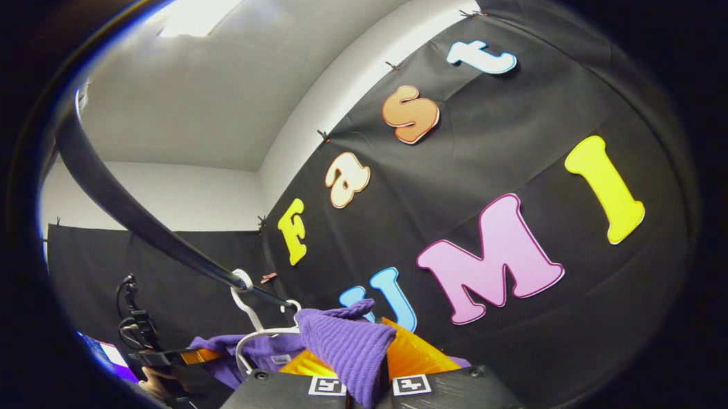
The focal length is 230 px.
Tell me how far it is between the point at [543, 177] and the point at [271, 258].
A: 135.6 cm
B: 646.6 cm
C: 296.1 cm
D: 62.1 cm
A: 135.6 cm
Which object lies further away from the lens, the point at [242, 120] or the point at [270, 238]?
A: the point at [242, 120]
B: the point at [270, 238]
A: the point at [242, 120]
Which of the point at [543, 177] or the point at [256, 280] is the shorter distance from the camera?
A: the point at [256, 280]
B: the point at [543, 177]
B: the point at [543, 177]
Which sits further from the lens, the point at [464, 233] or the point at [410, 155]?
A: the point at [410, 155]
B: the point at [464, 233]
A: the point at [410, 155]
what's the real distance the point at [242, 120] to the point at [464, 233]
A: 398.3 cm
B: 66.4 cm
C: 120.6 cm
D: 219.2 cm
D: 219.2 cm
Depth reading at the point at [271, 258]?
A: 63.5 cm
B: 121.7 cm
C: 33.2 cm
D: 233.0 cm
B: 121.7 cm
